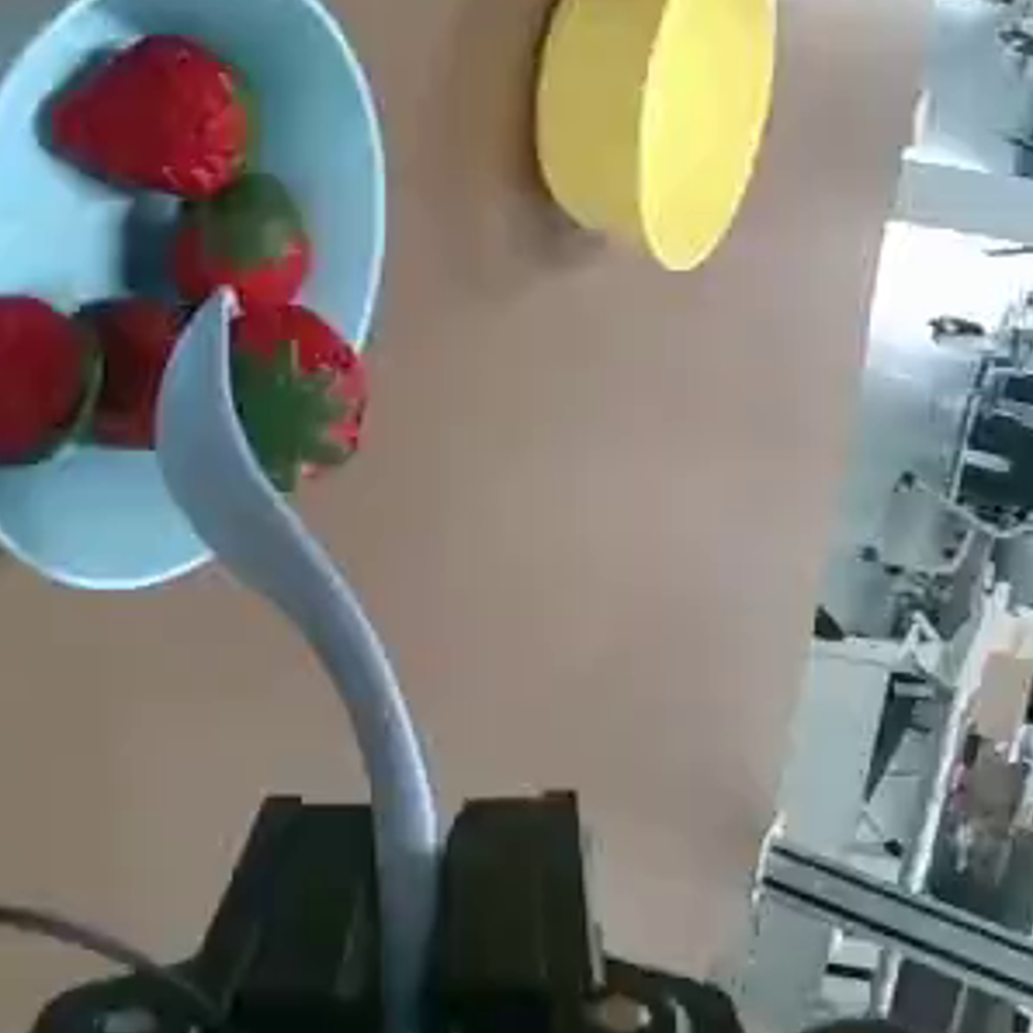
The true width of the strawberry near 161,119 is 1.4 inches.
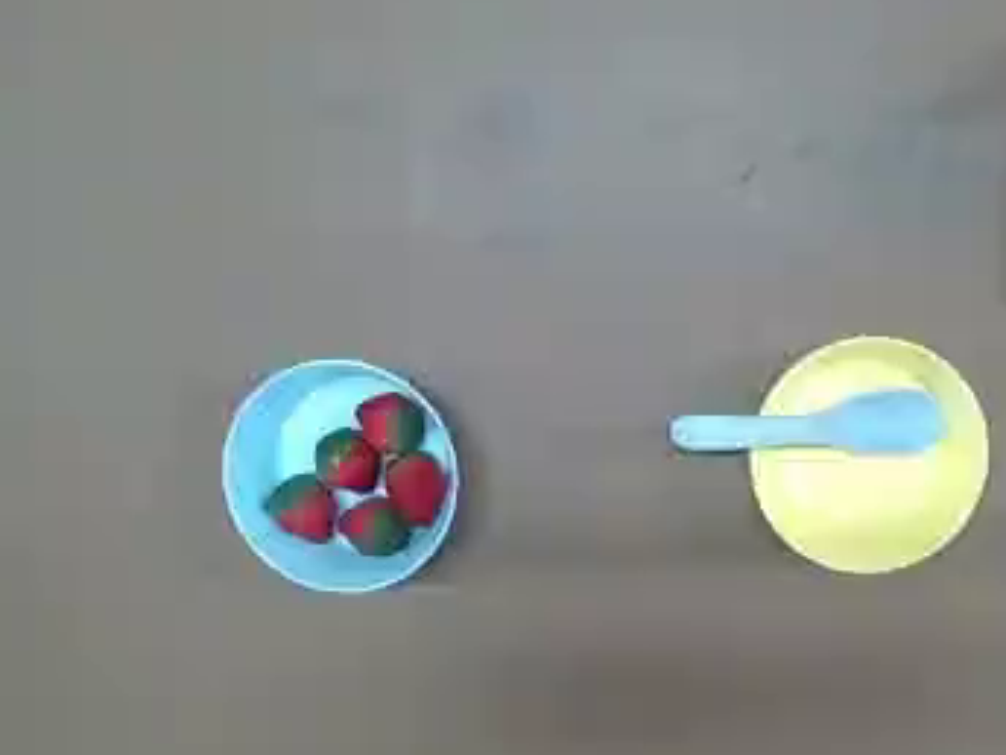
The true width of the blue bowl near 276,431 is 4.7 inches.
